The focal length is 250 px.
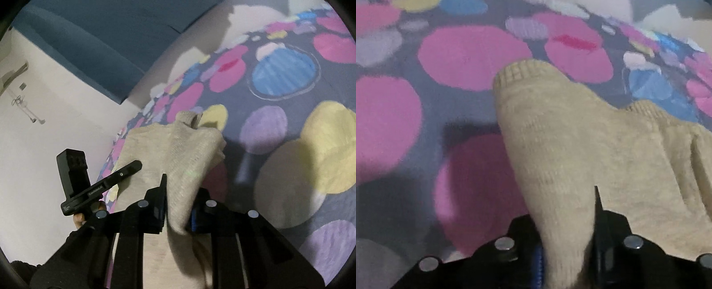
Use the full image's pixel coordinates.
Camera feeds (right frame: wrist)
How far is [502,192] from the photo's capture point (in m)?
0.190

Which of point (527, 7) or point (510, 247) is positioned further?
point (527, 7)

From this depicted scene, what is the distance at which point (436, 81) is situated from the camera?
0.247 m

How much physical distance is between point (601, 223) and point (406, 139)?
175 millimetres

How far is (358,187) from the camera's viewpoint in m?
0.155

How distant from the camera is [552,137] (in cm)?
10.1

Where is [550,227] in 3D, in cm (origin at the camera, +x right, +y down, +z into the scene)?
(0.5, 3.0, 8.6)

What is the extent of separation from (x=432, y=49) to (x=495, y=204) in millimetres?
214

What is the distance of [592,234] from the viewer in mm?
88

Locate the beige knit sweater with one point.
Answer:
(608,165)

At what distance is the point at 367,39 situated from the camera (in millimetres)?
261

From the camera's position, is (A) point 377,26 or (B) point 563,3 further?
(B) point 563,3

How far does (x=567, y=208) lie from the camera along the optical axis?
0.090 m

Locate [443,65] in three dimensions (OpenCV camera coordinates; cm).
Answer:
(-10.7, -8.9, 26.7)

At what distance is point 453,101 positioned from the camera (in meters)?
0.237

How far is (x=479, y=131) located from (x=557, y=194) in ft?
0.478

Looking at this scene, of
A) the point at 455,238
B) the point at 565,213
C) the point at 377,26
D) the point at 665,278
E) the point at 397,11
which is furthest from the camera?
the point at 397,11

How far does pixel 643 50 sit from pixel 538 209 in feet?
1.562

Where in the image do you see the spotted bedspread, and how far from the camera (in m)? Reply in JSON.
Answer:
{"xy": [363, 120], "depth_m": 0.192}
